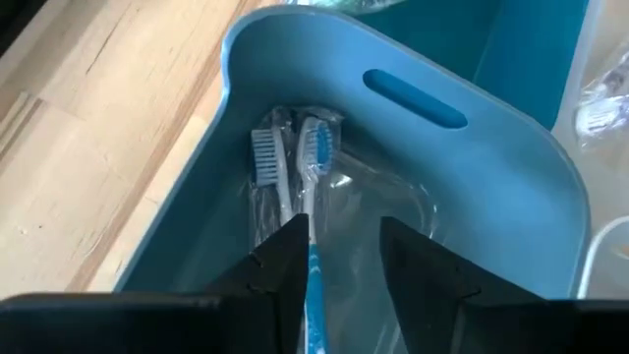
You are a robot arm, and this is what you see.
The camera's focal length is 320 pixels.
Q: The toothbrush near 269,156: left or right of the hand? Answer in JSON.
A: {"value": "left"}
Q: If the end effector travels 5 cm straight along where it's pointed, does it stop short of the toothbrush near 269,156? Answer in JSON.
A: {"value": true}
